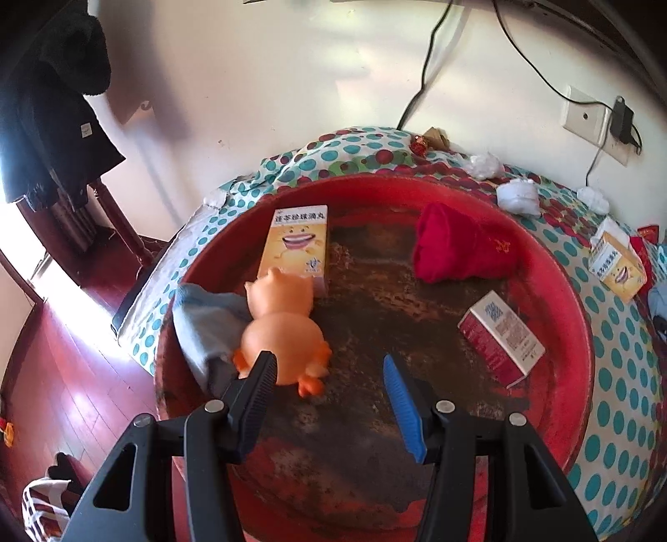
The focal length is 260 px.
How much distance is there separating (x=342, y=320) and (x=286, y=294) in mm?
54

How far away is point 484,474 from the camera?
10.7 centimetres

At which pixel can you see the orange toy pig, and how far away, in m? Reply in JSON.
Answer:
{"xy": [284, 320], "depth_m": 0.147}

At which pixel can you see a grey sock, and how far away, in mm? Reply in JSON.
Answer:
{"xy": [204, 320], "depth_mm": 147}

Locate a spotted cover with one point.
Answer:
(617, 375)

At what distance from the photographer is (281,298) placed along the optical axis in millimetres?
158

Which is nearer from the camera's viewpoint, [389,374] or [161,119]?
[389,374]

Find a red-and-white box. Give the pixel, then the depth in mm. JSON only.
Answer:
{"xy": [500, 338], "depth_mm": 136}

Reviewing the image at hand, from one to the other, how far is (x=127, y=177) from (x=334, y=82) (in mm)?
1050

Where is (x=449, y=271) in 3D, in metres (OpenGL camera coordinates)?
(0.092, 0.013, -0.181)

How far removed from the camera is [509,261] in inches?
7.08

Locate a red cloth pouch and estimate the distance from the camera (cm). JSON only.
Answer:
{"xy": [458, 250], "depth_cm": 17.0}

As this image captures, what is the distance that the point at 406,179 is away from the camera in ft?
0.795

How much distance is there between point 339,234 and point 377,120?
0.299 meters

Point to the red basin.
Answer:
(554,300)

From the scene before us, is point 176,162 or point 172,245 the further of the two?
point 176,162

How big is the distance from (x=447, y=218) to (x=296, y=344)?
13.6 centimetres

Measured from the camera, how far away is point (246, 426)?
2.73 inches

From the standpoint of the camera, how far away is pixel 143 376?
795 millimetres

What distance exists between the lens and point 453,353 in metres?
0.165

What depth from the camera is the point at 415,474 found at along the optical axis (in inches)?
4.66

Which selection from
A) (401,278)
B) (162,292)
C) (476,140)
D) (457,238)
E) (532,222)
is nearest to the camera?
(457,238)

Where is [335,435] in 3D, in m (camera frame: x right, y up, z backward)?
(0.004, -0.091, -0.141)
